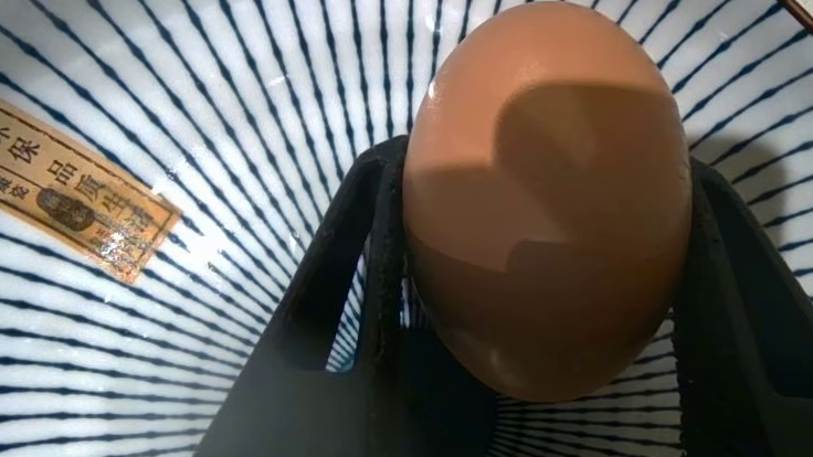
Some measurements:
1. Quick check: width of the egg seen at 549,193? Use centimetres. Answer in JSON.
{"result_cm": 4.0}
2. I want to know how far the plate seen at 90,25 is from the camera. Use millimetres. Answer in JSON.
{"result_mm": 109}
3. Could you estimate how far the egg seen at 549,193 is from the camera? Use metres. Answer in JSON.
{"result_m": 0.088}
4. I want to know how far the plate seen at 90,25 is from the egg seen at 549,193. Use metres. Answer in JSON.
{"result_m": 0.075}
